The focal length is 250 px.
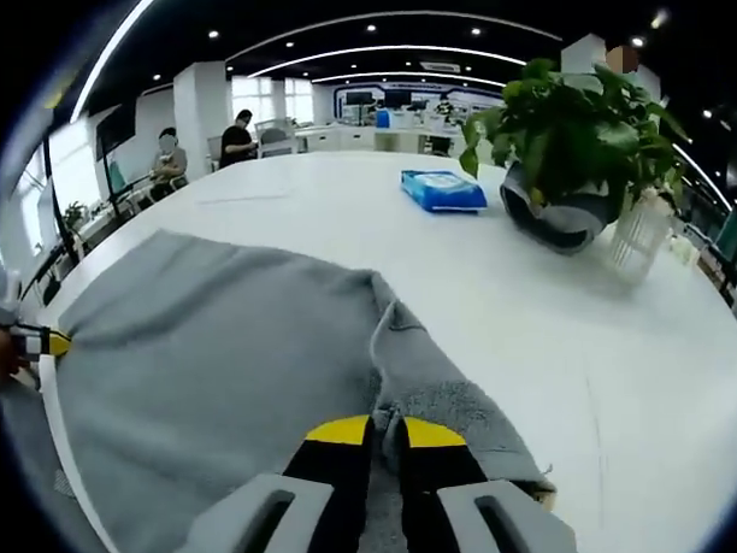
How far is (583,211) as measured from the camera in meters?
0.223

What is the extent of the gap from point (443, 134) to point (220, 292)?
2.894 m

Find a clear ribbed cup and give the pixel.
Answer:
(641,237)

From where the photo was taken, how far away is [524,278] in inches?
9.31

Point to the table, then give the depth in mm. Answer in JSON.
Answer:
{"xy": [550, 340], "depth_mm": 166}

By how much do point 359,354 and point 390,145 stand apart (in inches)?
125.27

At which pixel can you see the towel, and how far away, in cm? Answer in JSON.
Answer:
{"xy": [225, 364], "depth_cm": 15.9}

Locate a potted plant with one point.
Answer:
(575,142)

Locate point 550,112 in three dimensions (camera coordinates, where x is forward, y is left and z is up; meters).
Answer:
(0.212, -0.226, 0.220)

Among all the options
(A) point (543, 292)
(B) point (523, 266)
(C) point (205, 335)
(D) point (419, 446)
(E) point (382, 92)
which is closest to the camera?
(D) point (419, 446)

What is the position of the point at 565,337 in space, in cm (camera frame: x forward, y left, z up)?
(16.6, -16.9, -4.9)

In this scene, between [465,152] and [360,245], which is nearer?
[360,245]

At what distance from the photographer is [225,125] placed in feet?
10.617

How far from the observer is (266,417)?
127 millimetres

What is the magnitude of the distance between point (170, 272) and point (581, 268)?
1.835 ft

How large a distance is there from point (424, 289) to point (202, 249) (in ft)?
1.020

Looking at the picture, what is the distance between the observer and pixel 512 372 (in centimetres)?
14.7

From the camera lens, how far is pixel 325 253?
283mm

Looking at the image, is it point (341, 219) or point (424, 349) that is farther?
point (341, 219)

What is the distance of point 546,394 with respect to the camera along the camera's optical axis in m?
0.128

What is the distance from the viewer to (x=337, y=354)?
16.7 centimetres

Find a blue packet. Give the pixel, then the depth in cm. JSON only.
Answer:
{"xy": [443, 189], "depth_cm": 37.0}
